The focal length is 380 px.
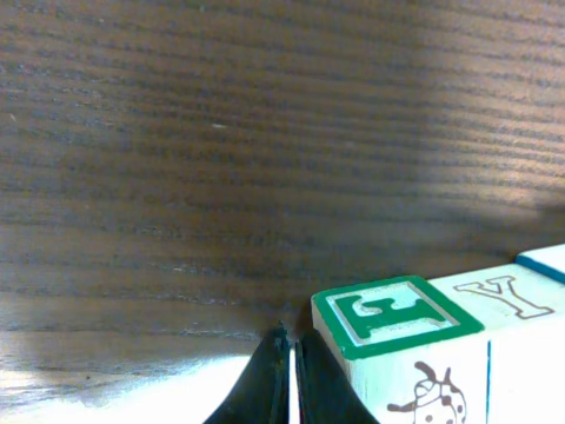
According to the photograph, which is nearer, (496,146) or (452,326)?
(452,326)

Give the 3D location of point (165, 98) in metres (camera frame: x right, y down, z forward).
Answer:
(-0.025, -0.024, 0.081)

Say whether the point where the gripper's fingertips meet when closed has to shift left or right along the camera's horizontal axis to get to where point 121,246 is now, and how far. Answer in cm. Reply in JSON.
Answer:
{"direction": "left", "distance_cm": 3.8}

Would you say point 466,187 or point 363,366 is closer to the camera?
point 363,366

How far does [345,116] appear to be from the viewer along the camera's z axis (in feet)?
0.291

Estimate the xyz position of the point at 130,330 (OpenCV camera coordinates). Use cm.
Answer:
(-3.6, 2.8, 9.1)

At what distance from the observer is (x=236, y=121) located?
8.5 cm

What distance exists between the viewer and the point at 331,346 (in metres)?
0.079

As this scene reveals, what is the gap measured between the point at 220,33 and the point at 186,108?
1.7 cm

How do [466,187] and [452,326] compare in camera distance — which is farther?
[466,187]

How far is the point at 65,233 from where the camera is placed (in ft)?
0.275

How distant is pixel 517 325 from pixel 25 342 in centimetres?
10.7

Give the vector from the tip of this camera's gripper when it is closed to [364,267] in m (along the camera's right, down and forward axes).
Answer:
(0.019, -0.019, 0.003)

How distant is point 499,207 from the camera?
0.102m

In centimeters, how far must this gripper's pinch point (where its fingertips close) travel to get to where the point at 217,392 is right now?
2.3

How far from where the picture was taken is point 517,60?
0.093m

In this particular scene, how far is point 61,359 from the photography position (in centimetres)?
9.0

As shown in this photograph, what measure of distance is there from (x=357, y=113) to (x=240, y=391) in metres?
0.064

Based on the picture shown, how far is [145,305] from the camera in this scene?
0.090 meters

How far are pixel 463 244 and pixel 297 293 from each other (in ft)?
0.155

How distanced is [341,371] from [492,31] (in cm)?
8.6

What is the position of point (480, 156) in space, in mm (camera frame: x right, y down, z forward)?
(51, -15, 97)

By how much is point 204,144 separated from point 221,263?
28 millimetres

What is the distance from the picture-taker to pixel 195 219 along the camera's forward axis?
0.289ft
